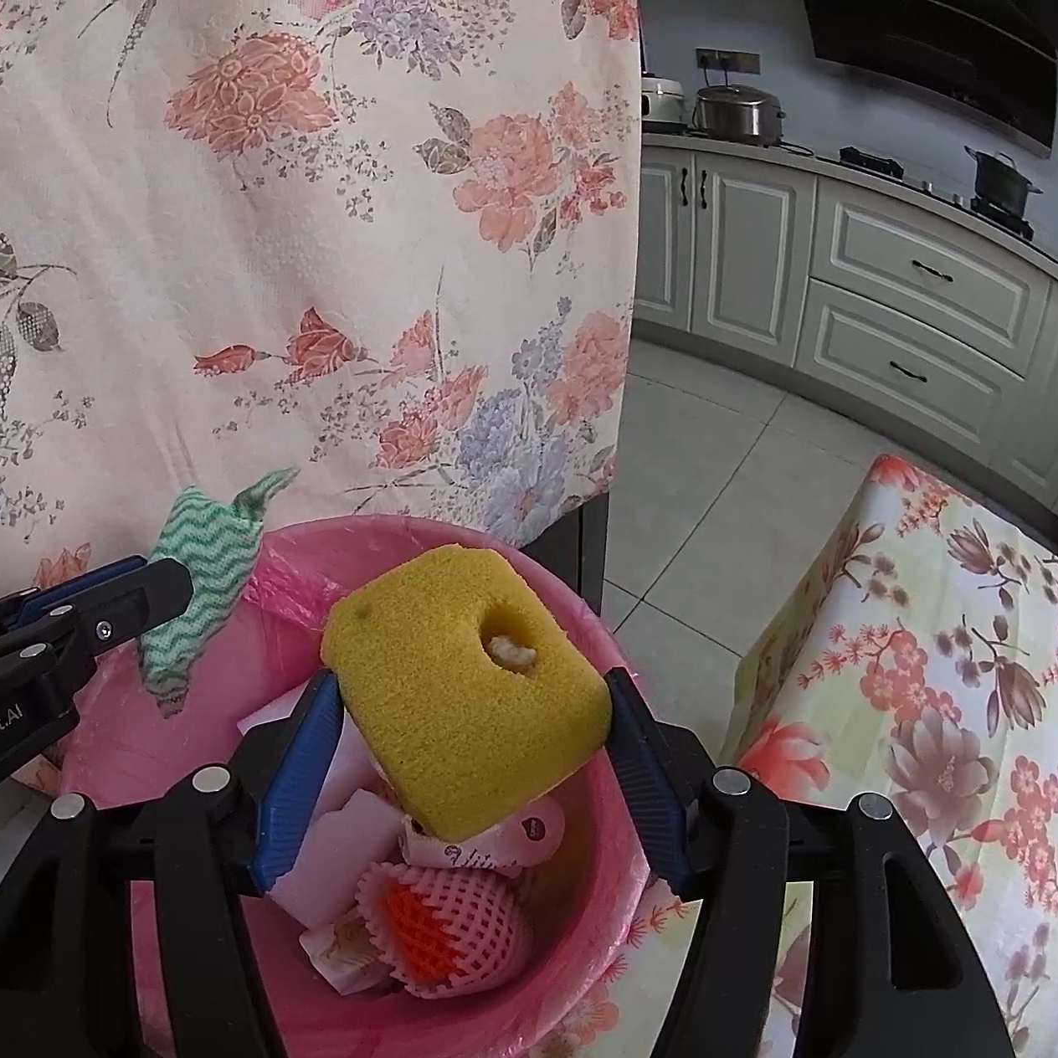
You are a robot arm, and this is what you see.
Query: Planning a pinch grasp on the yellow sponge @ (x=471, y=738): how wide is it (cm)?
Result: 5.1 cm
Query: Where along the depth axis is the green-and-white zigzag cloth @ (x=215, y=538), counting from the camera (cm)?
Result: 15.0 cm
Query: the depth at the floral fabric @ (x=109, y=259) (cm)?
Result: 17.0 cm
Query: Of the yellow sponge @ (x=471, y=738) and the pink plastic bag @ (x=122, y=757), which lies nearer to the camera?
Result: the yellow sponge
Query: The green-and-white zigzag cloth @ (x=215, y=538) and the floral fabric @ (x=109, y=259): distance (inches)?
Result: 6.4 in
